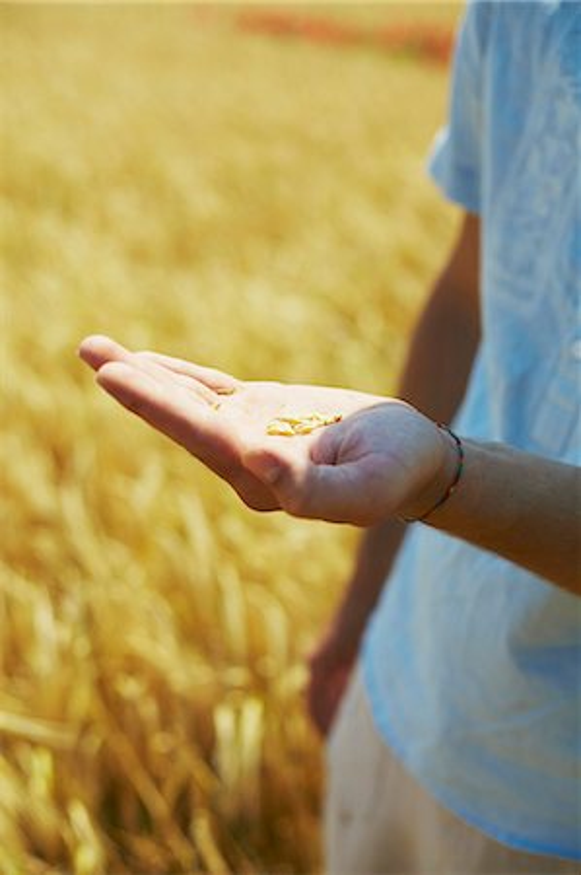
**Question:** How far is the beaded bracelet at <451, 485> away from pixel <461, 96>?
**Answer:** 46.2 cm

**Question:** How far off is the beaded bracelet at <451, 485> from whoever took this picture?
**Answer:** 95.5 cm

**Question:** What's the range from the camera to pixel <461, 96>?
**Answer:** 133.2 cm

